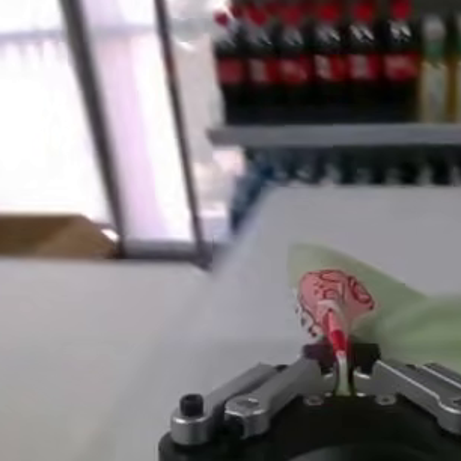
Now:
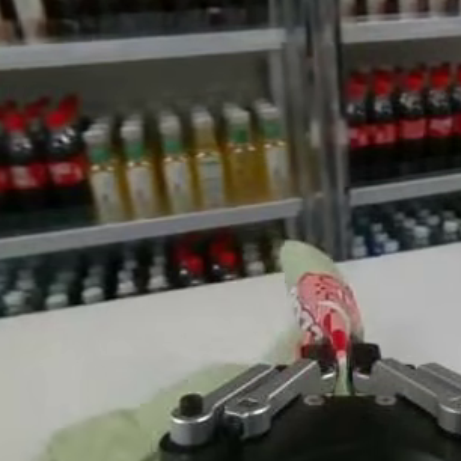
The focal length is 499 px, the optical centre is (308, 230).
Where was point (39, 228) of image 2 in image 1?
[363, 120]
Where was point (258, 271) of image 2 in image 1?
out of view
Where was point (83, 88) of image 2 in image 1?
out of view
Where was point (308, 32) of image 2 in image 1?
out of view
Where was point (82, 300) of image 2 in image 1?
hidden
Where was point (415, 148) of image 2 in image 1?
out of view
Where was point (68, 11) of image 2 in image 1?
out of view
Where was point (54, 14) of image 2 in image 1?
out of view
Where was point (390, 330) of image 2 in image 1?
out of view
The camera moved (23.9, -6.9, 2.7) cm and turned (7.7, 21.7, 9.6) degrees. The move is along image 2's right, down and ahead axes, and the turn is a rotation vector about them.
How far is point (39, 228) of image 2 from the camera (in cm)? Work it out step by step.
Match in image 1: (363, 120)
Lens distortion: small
Corrected for the turn = (363, 120) rotated by (-7.7, -21.7, -9.6) degrees = (158, 195)
Shift in x = 158 - 39 = 119 px
Pixels from centre = 158 - 308 = -150 px
Depth = (focal length * move right - pixels from centre * move ahead) / shift = (499 * 23.9 - (-150) * 2.7) / 119 = (11926.1 - (-405)) / 119 = 12331.1 / 119 = 103.6 cm
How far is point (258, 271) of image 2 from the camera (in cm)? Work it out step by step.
Match in image 1: out of view, so can't triangulate
Depth: about 115.4 cm
